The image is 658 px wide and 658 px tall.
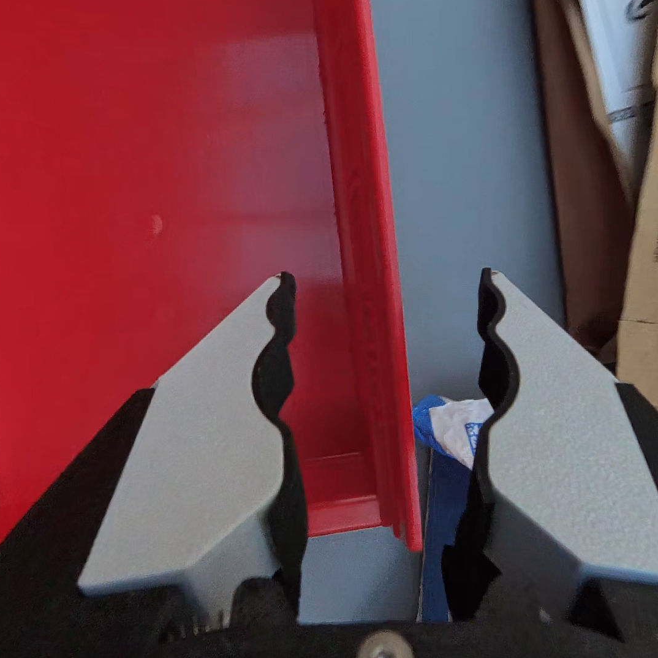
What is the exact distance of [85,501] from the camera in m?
0.077

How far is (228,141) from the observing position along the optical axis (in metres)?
0.257

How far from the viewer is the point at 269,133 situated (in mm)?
256

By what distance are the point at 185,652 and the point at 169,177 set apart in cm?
24.2

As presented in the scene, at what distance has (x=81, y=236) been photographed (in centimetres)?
26.3

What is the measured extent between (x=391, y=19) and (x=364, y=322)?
0.540ft

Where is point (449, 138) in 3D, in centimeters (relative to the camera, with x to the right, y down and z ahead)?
(6.6, -10.3, 25.6)

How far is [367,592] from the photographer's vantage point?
27.5 cm

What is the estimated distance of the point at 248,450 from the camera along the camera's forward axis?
8.2 centimetres

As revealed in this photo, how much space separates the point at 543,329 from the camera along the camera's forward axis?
0.337ft

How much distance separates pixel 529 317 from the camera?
0.107 metres

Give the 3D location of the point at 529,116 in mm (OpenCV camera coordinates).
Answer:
(111, -117, 253)

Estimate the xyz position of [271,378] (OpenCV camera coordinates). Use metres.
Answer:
(-0.011, 0.010, 0.103)

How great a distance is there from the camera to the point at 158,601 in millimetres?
63
